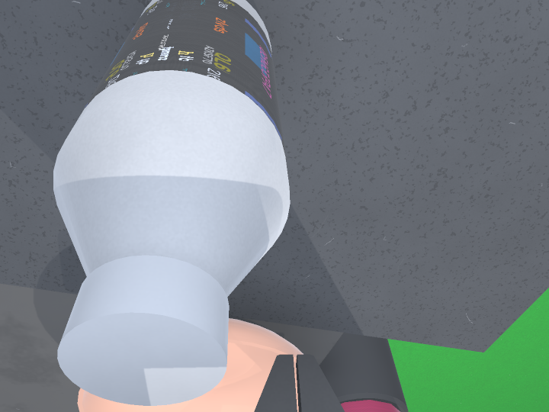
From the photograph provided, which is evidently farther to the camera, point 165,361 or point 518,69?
point 518,69

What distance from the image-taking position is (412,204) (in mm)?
263

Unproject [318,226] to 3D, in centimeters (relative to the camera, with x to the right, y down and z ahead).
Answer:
(2.6, 1.2, 26.9)

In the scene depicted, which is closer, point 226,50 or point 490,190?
point 226,50

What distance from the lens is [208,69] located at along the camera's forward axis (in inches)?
4.57

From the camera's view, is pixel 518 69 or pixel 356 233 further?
pixel 356 233

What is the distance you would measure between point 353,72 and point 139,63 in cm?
12.0

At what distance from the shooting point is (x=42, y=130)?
220 mm

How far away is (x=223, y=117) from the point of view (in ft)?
0.334

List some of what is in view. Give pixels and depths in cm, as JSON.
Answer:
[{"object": "bottle", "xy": [171, 200], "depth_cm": 9.1}]

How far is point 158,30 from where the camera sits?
0.137m

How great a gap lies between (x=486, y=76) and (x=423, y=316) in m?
0.184

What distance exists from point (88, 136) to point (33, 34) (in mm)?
125

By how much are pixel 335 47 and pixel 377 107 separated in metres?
0.038

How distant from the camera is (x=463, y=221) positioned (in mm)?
273

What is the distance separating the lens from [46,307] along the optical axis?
305 mm

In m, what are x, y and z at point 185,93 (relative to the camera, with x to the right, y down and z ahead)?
(-0.020, -0.026, 0.102)

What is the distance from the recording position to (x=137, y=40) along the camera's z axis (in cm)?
13.6
